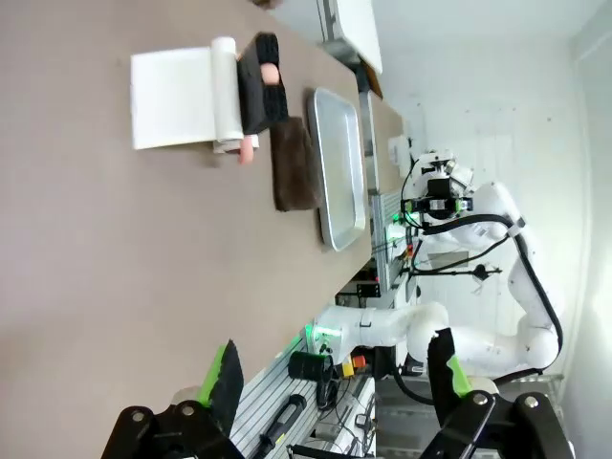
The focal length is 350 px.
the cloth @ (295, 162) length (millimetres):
164
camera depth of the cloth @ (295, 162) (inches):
23.3
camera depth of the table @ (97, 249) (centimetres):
27.4
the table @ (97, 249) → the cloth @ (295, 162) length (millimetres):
386
